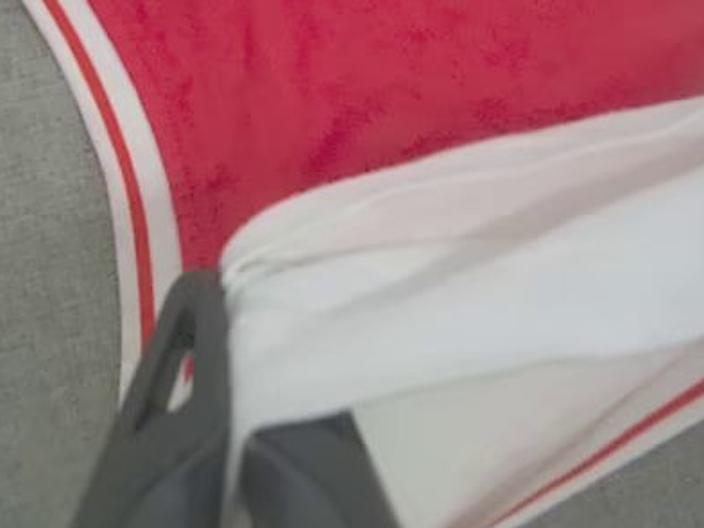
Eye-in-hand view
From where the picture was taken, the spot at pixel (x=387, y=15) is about 0.238 m away.
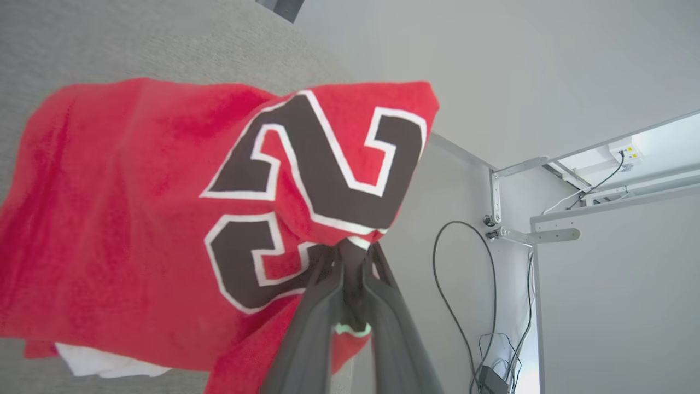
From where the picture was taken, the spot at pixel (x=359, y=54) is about 0.592 m away.
